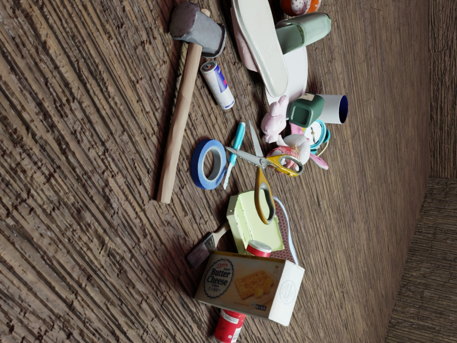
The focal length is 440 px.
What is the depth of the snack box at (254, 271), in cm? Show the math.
Endpoints: (204, 271), (298, 296)
Actual span ≈ 18.0 cm
Apparent span = √((298 - 204)² + (296 - 271)²) = 97 px
Depth = focal length · actual span / apparent span = 440 · 18.0 / 97 = 81.6 cm
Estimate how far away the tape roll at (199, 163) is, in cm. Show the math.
Endpoints: (209, 138), (209, 190)
Actual span ≈ 9.6 cm
Apparent span = 190 - 138 = 52 px
Depth = focal length · actual span / apparent span = 440 · 9.6 / 52 = 81.2 cm
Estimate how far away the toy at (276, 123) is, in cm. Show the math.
Endpoints: (283, 95), (280, 145)
Actual span ≈ 11.4 cm
Apparent span = √((283 - 280)² + (145 - 95)²) = 50 px
Depth = focal length · actual span / apparent span = 440 · 11.4 / 50 = 100.3 cm
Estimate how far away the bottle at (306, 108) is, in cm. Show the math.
Endpoints: (289, 110), (322, 110)
Actual span ≈ 8.5 cm
Apparent span = 322 - 289 = 33 px
Depth = focal length · actual span / apparent span = 440 · 8.5 / 33 = 113.3 cm
